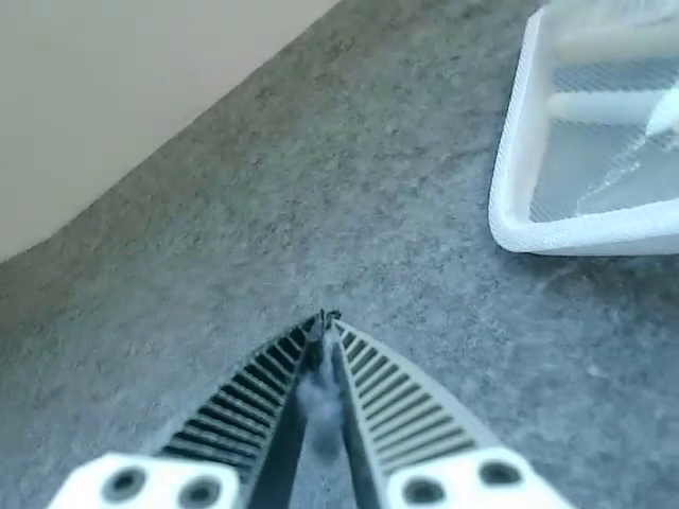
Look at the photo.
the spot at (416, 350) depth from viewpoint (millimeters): 197
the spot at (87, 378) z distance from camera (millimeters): 319
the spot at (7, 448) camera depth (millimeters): 334
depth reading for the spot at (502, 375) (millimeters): 174
